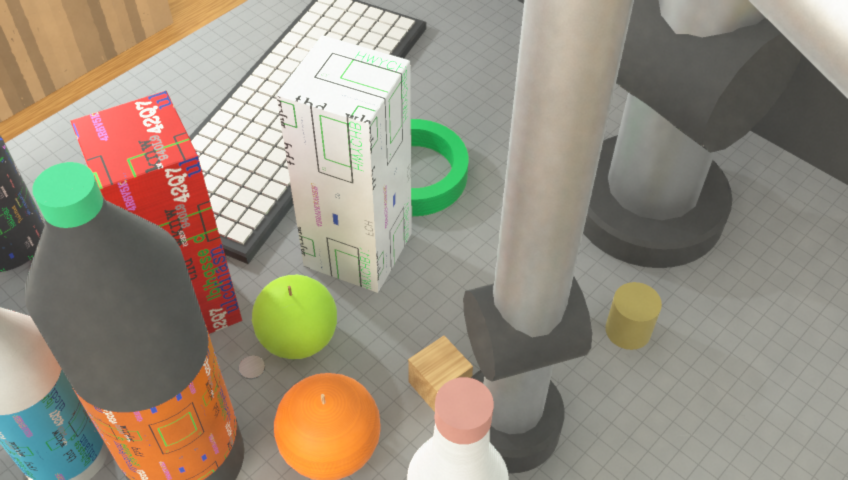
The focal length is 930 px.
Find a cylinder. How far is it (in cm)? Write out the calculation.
Position in the image: (633, 315)
Opposite edges: (622, 347), (643, 284)
Size in the image = √((643 − 622)² + (347 − 284)²) = 66 px
Physical size ≈ 5.4 cm
Distance from the camera = focal length × physical size ÷ size in the image = 930 × 5.4 ÷ 66 = 76.1 cm
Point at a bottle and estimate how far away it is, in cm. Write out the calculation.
Position in the image: (129, 334)
Opposite edges: (52, 353), (198, 304)
Size in the image = √((198 − 52)² + (353 − 304)²) = 154 px
Physical size ≈ 8.4 cm
Distance from the camera = focal length × physical size ÷ size in the image = 930 × 8.4 ÷ 154 = 50.7 cm
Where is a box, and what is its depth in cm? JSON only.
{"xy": [162, 190], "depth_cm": 62.9}
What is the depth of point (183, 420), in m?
0.585
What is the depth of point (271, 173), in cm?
86.1
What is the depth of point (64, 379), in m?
0.618
